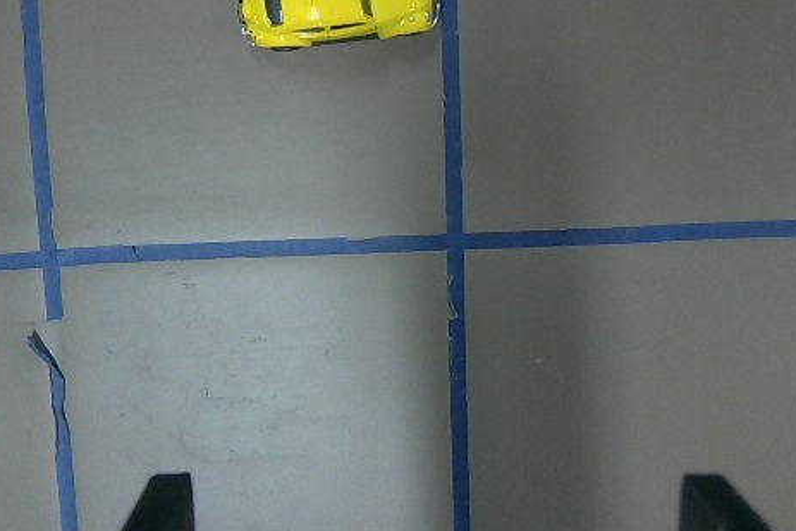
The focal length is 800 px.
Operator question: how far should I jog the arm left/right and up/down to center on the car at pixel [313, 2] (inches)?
left 1.7 inches, then up 5.3 inches

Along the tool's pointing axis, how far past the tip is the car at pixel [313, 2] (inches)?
11.0 inches

